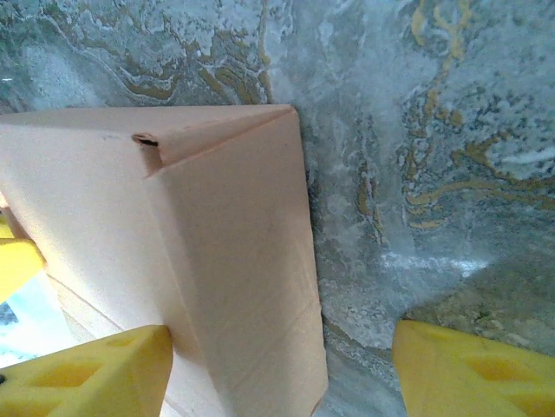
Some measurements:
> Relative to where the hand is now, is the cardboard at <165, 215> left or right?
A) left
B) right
A
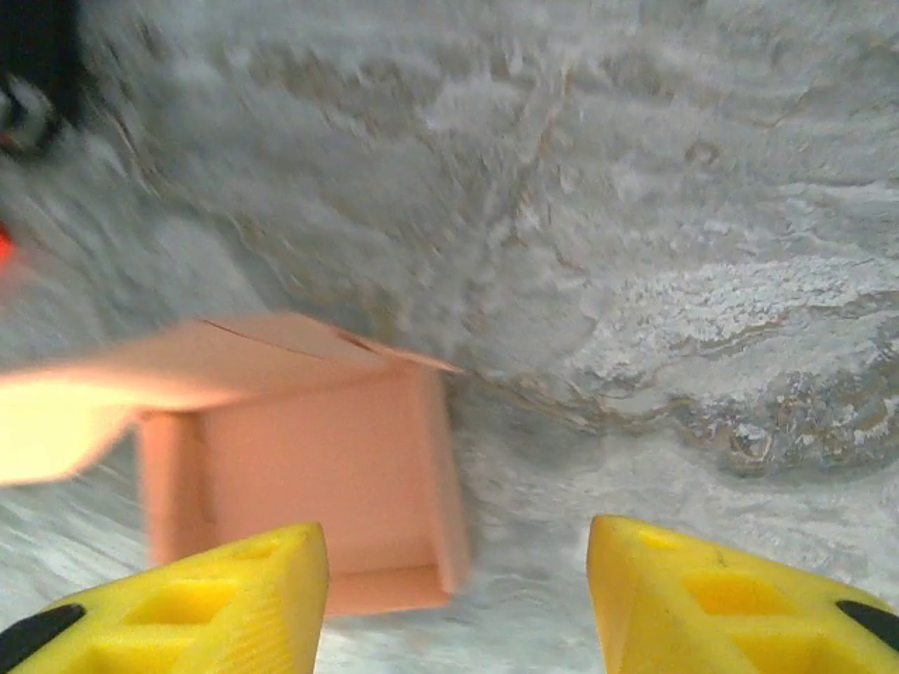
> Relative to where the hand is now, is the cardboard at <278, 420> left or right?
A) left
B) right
A
